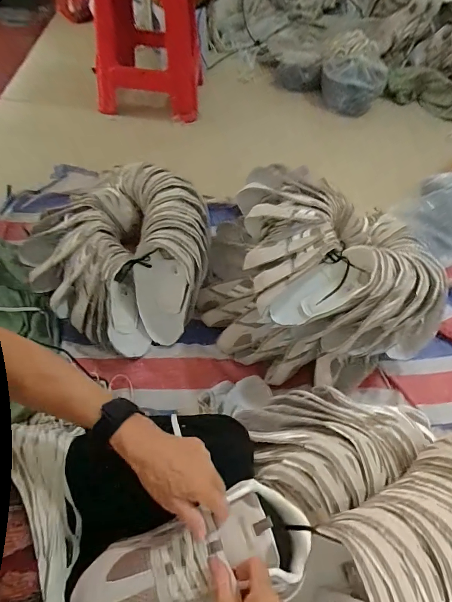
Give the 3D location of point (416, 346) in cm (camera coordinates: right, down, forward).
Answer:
(42.7, 10.3, 82.8)

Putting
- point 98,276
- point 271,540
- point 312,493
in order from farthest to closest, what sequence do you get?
point 98,276, point 312,493, point 271,540

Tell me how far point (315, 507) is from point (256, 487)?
94 mm

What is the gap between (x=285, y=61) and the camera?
5.217ft

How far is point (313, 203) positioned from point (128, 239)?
1.711 ft

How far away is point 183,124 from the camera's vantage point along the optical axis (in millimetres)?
1550

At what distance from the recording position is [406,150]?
169.2 centimetres

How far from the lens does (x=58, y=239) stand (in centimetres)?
94.1

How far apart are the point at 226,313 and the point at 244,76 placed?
132.7cm

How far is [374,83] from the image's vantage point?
156.0cm

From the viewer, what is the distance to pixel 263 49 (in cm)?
176.5

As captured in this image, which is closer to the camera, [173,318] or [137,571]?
[137,571]

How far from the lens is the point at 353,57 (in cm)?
149.8

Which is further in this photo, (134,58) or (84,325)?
(134,58)

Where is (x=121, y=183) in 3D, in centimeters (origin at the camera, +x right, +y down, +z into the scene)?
(-28.6, -32.0, 100.6)

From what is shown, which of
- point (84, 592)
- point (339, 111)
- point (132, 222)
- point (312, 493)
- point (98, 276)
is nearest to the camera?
point (84, 592)

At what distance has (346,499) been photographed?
0.505 metres

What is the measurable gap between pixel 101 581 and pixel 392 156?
6.145ft

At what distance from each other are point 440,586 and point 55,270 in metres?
0.906

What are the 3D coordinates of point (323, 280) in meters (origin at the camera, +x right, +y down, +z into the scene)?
(0.218, -0.046, 0.823)

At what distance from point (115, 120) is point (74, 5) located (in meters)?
0.650

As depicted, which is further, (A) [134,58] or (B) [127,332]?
(A) [134,58]

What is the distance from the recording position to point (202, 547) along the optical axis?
393 millimetres
